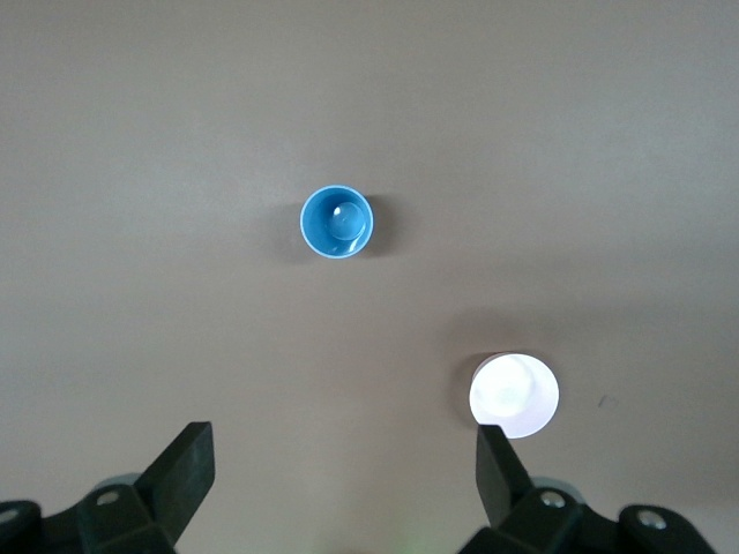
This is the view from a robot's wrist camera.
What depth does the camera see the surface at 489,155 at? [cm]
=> 59.5 centimeters
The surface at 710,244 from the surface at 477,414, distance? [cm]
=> 39.4 centimeters
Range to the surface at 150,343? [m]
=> 0.648 meters
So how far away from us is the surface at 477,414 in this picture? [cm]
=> 62.0 centimeters
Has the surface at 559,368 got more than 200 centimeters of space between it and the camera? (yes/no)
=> No
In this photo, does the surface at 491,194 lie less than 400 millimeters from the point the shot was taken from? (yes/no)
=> No
